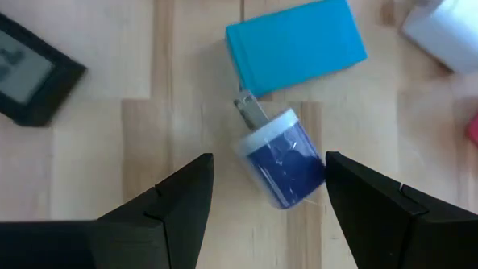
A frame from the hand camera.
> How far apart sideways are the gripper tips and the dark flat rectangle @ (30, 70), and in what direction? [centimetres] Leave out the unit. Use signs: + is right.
-10.8
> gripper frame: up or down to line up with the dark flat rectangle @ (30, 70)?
up
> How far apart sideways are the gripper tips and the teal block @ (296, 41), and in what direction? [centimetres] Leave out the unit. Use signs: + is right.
1.2
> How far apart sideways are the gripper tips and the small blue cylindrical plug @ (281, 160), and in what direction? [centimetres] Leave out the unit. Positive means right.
0.3
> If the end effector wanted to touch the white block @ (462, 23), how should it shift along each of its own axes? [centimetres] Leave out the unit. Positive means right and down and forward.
[9.4, -5.6, 4.4]
